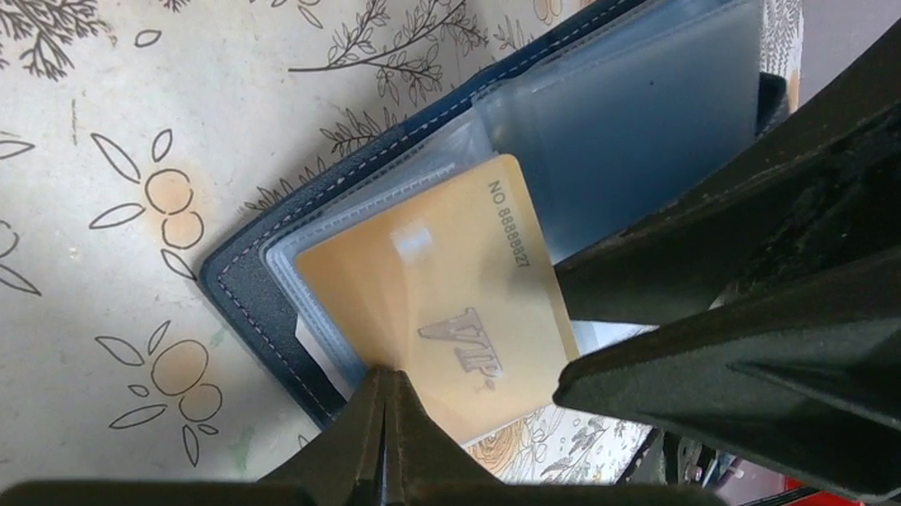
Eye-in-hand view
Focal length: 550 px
Determine whether the tan-orange card is wider than 23 mm.
Yes

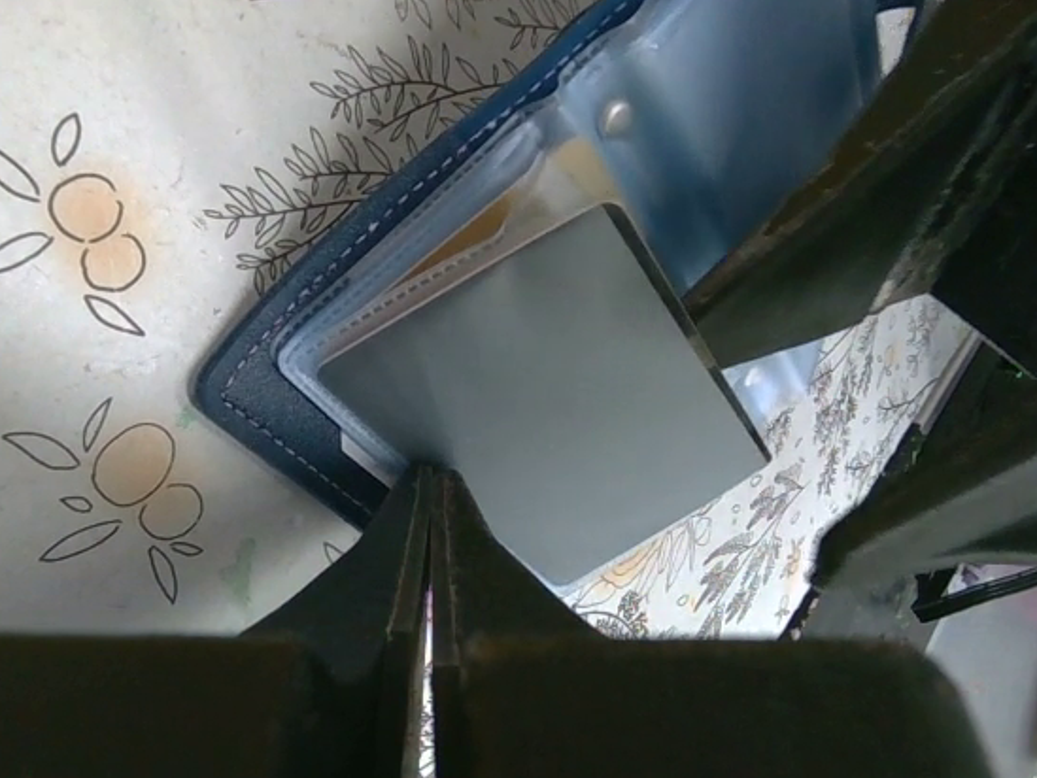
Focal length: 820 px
Determine whether the grey card is wider than 20 mm.
Yes

